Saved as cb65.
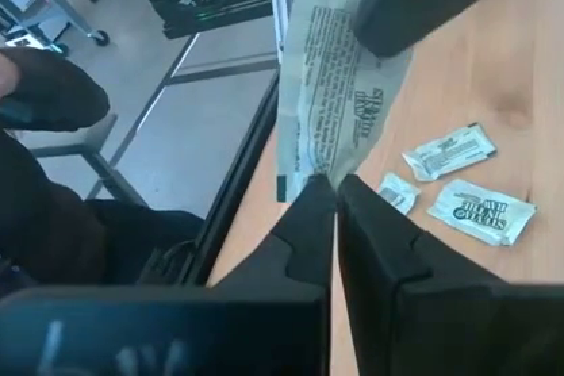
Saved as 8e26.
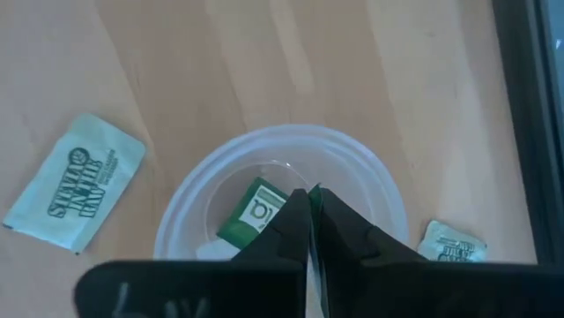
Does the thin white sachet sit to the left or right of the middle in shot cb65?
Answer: right
